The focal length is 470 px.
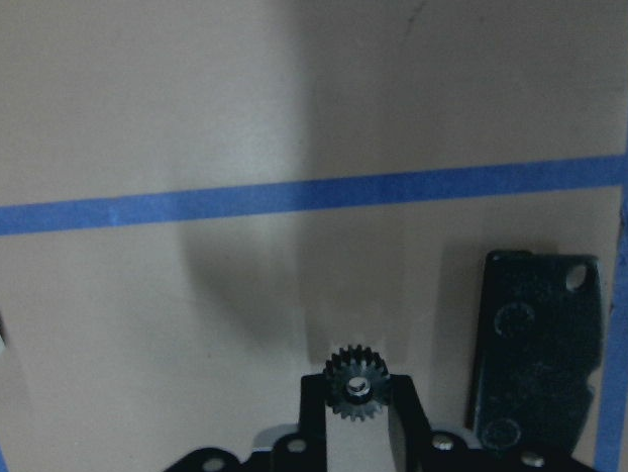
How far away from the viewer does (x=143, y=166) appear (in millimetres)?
151

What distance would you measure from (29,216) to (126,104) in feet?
0.17

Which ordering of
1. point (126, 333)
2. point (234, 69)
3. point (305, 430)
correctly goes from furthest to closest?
point (126, 333) → point (234, 69) → point (305, 430)

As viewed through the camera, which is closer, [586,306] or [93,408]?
[586,306]

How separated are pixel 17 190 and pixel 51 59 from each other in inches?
1.74

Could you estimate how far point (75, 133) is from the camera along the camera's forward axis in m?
0.15

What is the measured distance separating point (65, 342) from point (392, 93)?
143mm

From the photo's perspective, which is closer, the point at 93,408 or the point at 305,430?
the point at 305,430

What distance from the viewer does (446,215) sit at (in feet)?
0.50

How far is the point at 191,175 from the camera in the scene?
0.15m

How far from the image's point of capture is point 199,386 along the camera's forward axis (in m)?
0.17

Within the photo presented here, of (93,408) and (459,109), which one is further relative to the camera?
(93,408)

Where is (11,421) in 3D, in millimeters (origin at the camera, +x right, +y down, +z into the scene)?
(-117, 72, 182)

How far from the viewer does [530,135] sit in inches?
5.72

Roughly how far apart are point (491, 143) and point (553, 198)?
0.093 ft

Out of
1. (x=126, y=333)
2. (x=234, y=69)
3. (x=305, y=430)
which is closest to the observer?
(x=305, y=430)

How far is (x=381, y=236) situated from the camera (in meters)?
0.16

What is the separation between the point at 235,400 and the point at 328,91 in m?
0.12

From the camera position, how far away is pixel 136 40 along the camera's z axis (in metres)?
0.14

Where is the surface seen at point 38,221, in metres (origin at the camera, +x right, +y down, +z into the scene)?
(-0.092, -0.005, 0.157)

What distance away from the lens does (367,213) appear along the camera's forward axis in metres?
0.15

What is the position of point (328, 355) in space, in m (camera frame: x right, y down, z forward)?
(0.005, 0.043, 0.170)

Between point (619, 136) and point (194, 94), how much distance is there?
0.436 ft
